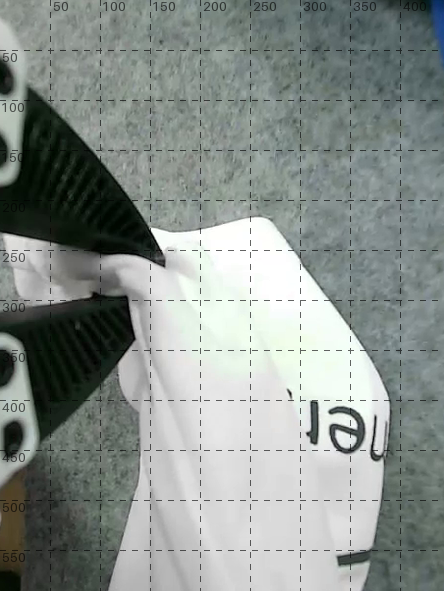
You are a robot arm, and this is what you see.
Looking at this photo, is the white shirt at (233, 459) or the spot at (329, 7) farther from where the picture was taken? spot at (329, 7)
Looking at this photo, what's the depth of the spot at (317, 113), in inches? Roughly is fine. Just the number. 7
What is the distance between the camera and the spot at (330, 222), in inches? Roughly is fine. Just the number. 6
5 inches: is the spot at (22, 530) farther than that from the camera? yes
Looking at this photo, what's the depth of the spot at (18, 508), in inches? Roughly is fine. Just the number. 6
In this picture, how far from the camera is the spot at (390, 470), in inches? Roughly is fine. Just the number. 5
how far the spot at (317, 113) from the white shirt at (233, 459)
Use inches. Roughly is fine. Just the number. 5
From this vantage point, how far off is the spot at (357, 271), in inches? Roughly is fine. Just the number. 6
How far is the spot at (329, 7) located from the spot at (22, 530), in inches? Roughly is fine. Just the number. 9
